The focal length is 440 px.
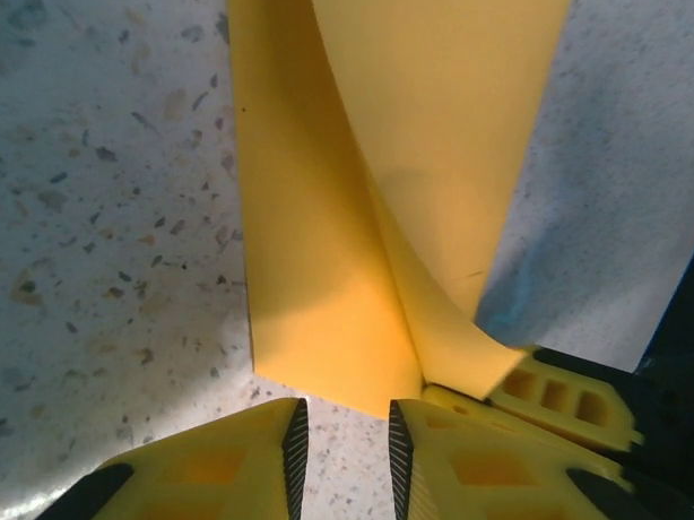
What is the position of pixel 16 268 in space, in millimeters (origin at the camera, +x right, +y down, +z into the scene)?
(-49, 1, 65)

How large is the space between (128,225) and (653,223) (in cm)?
35.4

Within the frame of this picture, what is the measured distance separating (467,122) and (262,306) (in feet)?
0.250

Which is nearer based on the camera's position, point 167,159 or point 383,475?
point 167,159

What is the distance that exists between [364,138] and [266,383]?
0.065 metres

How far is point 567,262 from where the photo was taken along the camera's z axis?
0.225m

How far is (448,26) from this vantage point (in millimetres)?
105

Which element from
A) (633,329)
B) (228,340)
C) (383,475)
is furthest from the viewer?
(633,329)

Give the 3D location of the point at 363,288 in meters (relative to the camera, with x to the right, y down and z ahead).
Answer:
(0.004, 0.008, 0.120)

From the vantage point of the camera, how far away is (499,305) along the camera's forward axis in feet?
0.618

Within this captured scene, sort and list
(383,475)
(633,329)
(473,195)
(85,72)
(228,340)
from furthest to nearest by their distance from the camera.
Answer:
1. (633,329)
2. (383,475)
3. (473,195)
4. (228,340)
5. (85,72)

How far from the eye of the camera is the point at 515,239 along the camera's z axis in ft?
0.571

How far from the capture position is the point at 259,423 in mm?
77

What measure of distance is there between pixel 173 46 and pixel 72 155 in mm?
22

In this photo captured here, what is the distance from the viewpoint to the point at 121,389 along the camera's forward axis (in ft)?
0.276

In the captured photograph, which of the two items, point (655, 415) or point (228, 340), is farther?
point (655, 415)

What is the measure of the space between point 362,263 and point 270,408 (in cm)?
4.7

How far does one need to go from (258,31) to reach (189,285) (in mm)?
48

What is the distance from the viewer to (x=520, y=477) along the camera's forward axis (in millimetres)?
62

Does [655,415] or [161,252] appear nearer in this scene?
[161,252]

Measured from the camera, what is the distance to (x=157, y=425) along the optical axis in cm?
9.3

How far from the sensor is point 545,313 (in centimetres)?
23.3

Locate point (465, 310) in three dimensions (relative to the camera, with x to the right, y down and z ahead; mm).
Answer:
(44, 19, 166)
